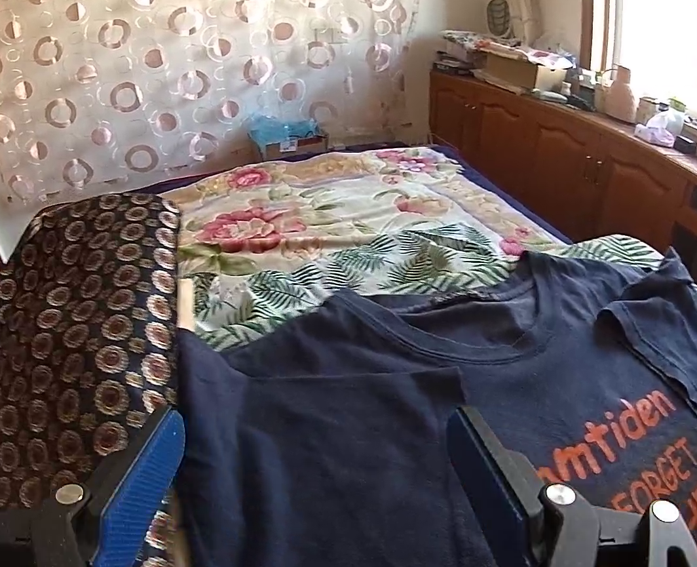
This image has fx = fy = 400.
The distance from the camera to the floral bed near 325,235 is 0.9m.
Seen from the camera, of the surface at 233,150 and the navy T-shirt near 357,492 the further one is the surface at 233,150.
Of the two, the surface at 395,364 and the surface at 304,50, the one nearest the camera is the surface at 395,364.
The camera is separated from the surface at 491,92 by 1.7m.
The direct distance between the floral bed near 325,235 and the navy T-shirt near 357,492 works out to 0.8m.
